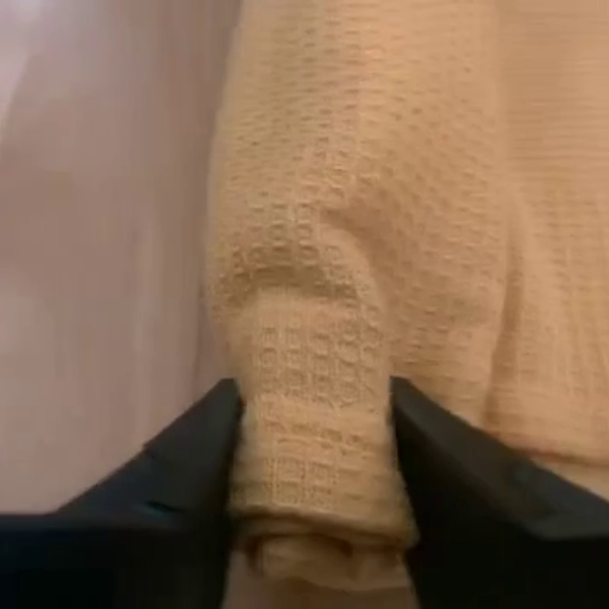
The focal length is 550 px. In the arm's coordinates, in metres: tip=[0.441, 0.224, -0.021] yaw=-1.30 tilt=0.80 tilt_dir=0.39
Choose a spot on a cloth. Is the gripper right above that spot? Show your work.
Cloth: at (506, 227)
Spot straight below the gripper: (315, 400)
Offset right in the picture ≈ 0.045 m
Offset up in the picture ≈ 0.038 m
Picture right, in the arm's axes = (cos(yaw), sin(yaw)) = (cos(-1.30), sin(-1.30)) = (0.267, -0.964)
Picture up, in the arm's axes = (-sin(yaw), cos(yaw)) = (0.964, 0.267)
Move = offset right × picture right + offset up × picture up = 0.045 × (0.267, -0.964) + 0.038 × (0.964, 0.267) = (0.049, -0.033) m
Target = tip + move = (0.441, 0.224) + (0.049, -0.033) = (0.490, 0.191) m
Distance to move = √(0.049² + (-0.033)²) = 0.059 m
Lined up (within 0.02 m)? 0.059 ≥ 0.02, so no
